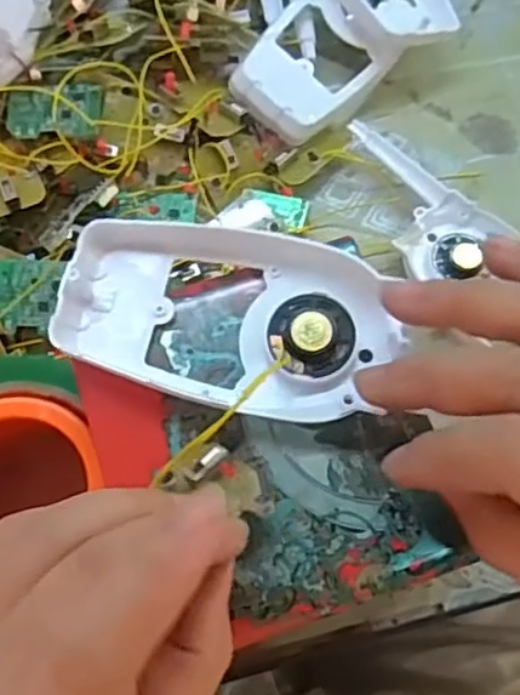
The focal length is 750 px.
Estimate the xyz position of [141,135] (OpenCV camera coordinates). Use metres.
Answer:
(-0.057, -0.101, 0.355)

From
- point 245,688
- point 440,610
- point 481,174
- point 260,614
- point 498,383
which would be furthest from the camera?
point 245,688

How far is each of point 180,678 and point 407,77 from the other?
323 mm

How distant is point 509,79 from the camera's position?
1.306 feet

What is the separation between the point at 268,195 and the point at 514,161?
12.8cm

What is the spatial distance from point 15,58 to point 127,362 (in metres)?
0.183

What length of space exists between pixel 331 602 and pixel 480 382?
0.088m

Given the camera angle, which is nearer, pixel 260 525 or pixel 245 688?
pixel 260 525

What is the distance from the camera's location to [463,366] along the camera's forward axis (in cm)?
19.3

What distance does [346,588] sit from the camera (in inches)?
9.12

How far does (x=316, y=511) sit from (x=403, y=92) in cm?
25.2

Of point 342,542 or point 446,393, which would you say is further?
point 342,542

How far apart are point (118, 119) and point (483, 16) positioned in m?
0.210

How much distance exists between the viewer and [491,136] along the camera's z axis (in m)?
0.386

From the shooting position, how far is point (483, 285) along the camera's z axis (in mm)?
201

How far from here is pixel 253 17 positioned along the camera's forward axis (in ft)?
1.293

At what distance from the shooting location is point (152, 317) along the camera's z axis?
0.255m

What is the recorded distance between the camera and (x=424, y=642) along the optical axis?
0.413m

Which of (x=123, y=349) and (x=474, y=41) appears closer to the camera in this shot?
(x=123, y=349)

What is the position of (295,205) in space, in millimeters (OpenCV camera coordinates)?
(17, -68, 359)

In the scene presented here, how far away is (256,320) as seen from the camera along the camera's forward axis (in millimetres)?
250

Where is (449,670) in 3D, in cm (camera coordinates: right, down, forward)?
(10.1, 17.3, 40.7)

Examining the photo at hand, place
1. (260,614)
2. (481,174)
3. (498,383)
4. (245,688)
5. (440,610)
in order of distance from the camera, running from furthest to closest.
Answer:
(245,688) > (481,174) > (440,610) > (260,614) > (498,383)
